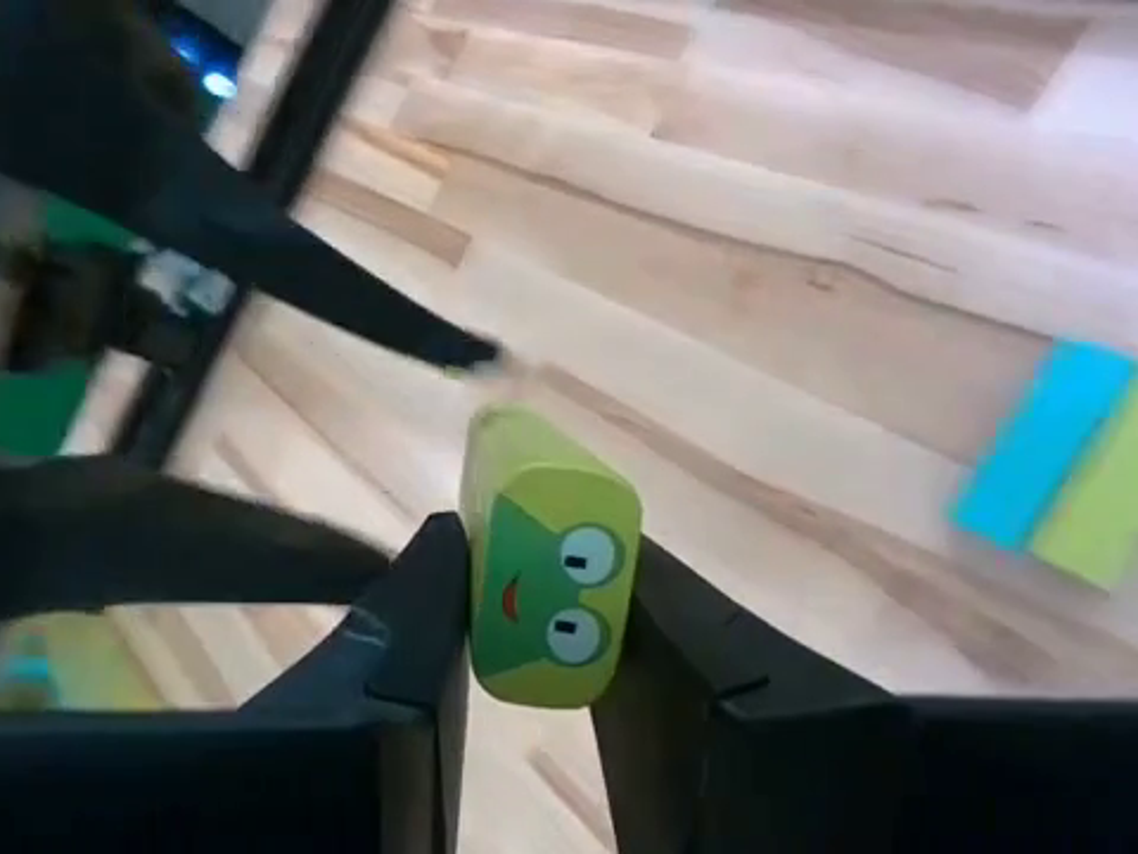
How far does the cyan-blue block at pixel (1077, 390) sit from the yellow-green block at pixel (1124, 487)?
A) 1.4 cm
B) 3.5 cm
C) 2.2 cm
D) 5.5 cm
B
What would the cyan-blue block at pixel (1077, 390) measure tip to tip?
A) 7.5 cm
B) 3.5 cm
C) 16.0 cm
A
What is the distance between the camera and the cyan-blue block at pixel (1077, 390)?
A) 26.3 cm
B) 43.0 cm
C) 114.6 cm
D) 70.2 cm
A
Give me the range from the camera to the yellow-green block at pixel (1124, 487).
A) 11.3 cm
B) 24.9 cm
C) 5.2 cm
B
